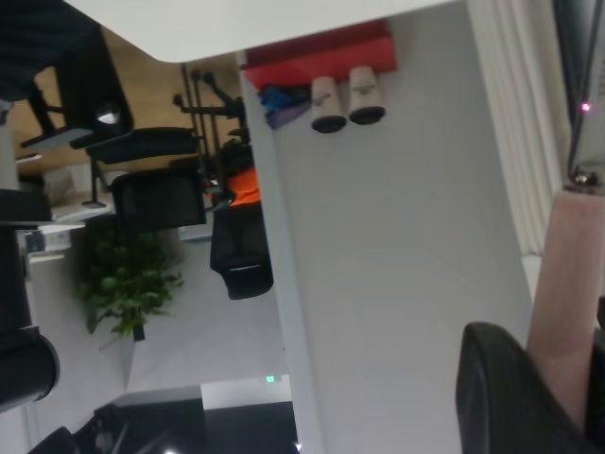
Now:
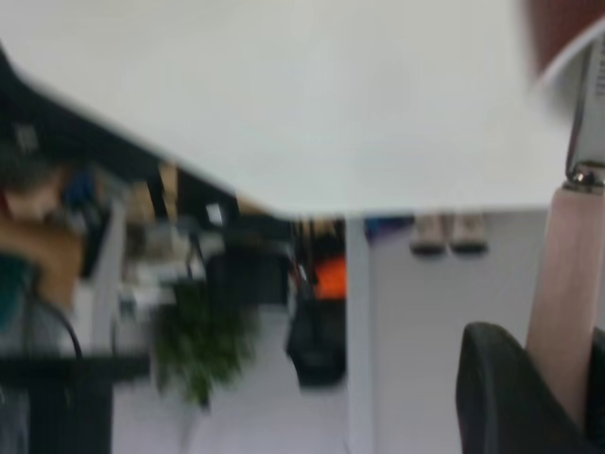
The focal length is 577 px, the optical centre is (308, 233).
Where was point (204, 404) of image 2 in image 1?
[140, 335]
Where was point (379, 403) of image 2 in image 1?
[305, 279]
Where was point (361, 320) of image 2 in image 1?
[276, 205]
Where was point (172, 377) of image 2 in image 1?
[102, 318]
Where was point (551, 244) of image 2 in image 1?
moved
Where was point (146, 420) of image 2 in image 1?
[83, 364]
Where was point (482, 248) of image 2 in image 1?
[380, 113]
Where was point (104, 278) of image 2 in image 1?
hidden
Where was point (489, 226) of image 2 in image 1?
[383, 92]
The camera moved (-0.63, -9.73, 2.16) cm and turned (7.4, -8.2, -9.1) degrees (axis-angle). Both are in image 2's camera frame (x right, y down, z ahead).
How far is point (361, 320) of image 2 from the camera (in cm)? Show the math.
In image 1: (276, 205)
Lens distortion: small
With the camera's turn undone = (276, 205) rotated by (-7.4, 8.2, 9.1) degrees = (357, 281)
Disparity in y = 281 - 320 = -39 px
Pixels from centre = 281 - 233 = 48 px
Depth = (focal length * move down - pixels from centre * move ahead) / disparity = (577 * (-9.73) - 48 * 2.16) / (-39) = (-5614.21 - 103.68) / (-39) = -5717.89 / (-39) = 146.6 cm
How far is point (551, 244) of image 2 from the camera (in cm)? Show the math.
In image 1: it moved, so can't triangulate
Estimated depth: about 11.0 cm
